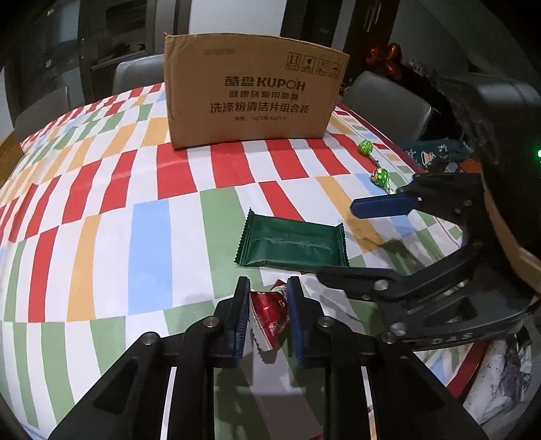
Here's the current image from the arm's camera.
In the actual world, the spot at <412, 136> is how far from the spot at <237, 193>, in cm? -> around 73.8 cm
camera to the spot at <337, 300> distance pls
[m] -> around 0.153 m
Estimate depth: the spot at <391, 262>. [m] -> around 0.182 m
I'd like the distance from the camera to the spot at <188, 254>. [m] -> around 0.158 m
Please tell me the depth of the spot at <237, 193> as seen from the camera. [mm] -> around 206 mm
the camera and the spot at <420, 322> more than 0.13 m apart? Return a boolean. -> false
